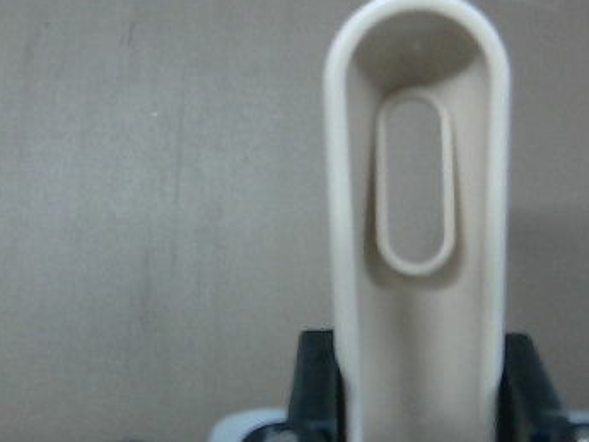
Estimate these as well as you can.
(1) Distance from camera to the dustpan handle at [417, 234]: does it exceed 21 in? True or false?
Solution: False
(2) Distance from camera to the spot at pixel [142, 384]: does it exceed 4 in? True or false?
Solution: True
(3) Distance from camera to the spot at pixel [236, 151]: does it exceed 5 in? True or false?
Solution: True
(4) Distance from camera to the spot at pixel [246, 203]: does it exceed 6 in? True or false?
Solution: True
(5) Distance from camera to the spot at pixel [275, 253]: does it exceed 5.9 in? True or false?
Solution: True
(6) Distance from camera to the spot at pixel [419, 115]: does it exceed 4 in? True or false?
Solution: True
